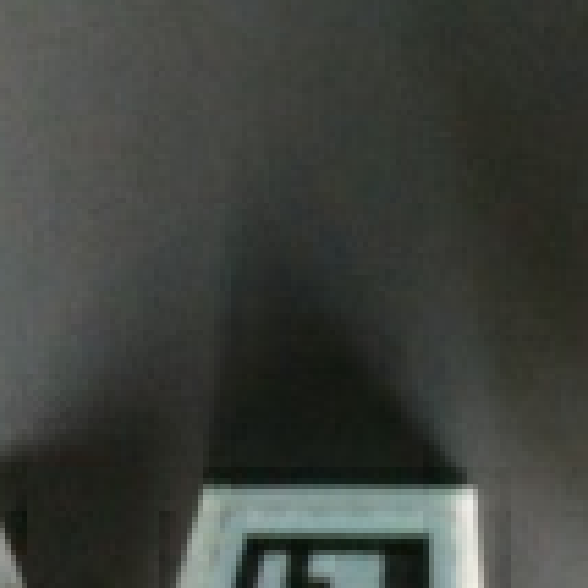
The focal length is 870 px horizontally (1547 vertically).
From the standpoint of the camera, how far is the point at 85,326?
9.8cm

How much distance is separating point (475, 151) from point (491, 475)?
0.82 inches

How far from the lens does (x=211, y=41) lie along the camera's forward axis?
0.090 meters

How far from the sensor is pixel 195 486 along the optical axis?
0.100 meters

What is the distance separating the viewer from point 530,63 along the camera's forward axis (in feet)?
0.282

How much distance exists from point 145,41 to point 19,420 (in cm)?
2.9

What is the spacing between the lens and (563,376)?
9.2 centimetres

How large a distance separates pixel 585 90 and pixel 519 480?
0.025 m

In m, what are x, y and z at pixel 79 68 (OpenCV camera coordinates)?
(-0.022, -0.013, 0.093)

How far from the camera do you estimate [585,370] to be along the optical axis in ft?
0.300

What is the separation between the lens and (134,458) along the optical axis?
10.0cm

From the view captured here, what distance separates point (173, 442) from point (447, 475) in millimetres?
31

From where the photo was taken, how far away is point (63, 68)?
0.093 meters

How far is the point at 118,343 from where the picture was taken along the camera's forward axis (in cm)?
9.8

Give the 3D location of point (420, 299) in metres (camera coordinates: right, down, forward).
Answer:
(0.014, 0.000, 0.092)

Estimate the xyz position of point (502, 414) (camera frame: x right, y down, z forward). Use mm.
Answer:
(23, 7, 94)
